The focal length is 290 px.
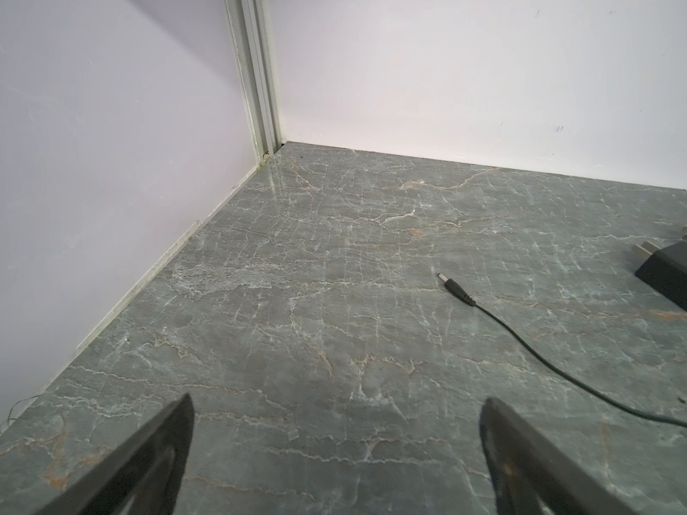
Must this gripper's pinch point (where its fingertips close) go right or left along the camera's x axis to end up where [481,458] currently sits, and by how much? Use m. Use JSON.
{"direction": "right", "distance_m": 0.082}

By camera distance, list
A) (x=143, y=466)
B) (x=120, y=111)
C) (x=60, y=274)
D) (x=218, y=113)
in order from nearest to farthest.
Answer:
(x=143, y=466) → (x=60, y=274) → (x=120, y=111) → (x=218, y=113)

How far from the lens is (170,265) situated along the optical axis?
0.270 metres

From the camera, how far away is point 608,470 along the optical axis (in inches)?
6.46

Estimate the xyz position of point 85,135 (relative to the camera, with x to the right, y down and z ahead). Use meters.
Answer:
(-0.211, -0.093, 0.224)

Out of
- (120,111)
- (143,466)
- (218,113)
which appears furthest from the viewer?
(218,113)

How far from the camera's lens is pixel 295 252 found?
281mm

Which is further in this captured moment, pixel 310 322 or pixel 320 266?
pixel 320 266

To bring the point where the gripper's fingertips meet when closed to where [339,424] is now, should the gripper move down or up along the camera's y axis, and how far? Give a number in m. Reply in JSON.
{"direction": "down", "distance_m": 0.045}

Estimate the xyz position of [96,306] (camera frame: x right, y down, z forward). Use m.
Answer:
(-0.226, 0.042, 0.254)

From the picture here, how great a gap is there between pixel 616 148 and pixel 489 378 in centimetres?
33.8

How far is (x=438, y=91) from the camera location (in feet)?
1.229

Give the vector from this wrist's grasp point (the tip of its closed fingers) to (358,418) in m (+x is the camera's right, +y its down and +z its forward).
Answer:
(0.015, 0.043, 0.086)

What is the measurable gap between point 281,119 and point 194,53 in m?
0.158

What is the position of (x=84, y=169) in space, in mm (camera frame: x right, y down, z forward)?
(-214, -68, 227)

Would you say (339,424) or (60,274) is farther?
(60,274)

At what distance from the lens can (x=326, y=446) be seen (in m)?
0.170

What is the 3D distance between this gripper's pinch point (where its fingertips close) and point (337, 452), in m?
0.092

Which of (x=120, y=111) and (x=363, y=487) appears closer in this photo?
(x=363, y=487)

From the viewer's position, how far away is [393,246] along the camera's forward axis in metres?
0.285

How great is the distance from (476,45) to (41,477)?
1.660ft

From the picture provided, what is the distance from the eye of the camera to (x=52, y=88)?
0.652ft

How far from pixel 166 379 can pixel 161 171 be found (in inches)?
8.13

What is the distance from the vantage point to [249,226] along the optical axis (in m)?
0.308

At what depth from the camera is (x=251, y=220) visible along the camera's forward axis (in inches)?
12.43

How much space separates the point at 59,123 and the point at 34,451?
209 mm

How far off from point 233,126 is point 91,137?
0.197 metres
